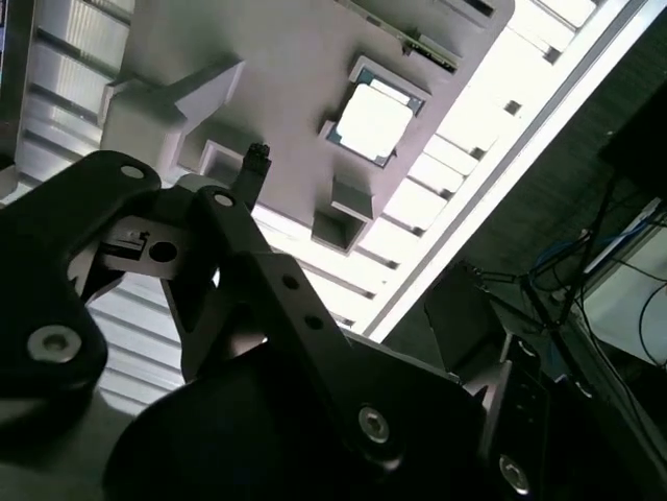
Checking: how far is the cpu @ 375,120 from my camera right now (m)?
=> 0.284 m, roughly.
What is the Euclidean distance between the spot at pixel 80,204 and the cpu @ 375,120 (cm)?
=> Looks like 23.2 cm.
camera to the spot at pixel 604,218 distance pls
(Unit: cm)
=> I'd estimate 122.0 cm.
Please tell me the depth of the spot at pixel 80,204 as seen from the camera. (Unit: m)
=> It's 0.081 m away.
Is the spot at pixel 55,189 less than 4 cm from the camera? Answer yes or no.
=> No.
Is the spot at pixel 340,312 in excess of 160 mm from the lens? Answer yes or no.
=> Yes.
